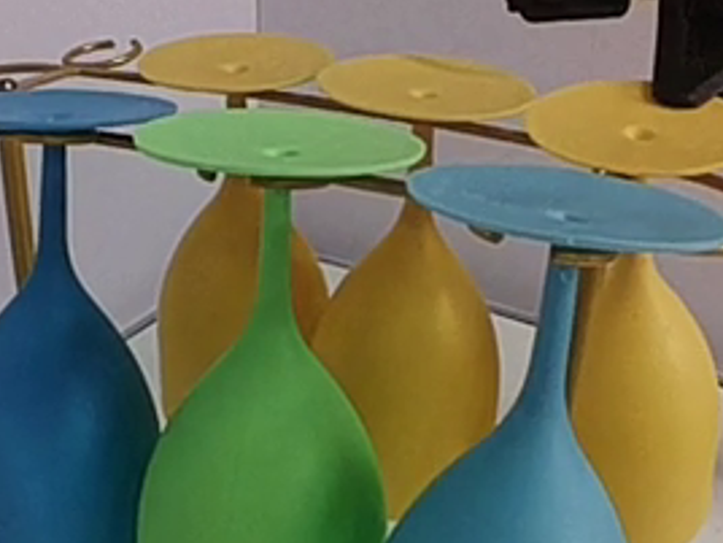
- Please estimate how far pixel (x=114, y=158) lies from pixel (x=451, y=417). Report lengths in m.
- ~0.549 m
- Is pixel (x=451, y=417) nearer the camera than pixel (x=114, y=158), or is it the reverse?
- pixel (x=451, y=417)
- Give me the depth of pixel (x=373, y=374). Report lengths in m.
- ~0.328 m
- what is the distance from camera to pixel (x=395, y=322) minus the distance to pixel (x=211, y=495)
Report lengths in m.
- ~0.083 m
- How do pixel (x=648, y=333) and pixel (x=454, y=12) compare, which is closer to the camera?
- pixel (x=648, y=333)
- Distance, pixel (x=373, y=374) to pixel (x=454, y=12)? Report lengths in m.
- ~0.576 m
